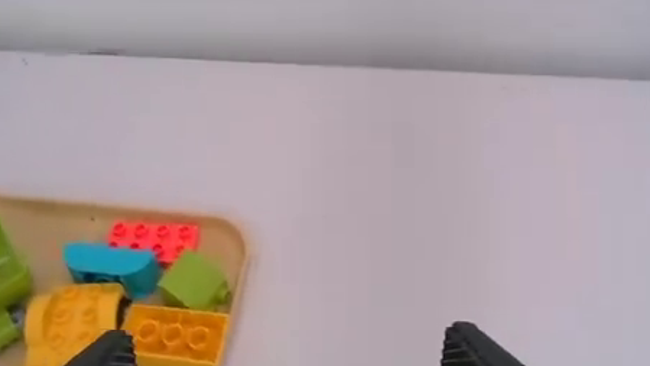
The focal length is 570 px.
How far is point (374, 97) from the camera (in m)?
0.508
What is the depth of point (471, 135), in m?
0.466
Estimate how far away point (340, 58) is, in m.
0.567
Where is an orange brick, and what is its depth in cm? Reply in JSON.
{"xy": [175, 336], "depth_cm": 33.8}
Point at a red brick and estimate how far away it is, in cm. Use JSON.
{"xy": [153, 240], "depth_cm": 39.9}
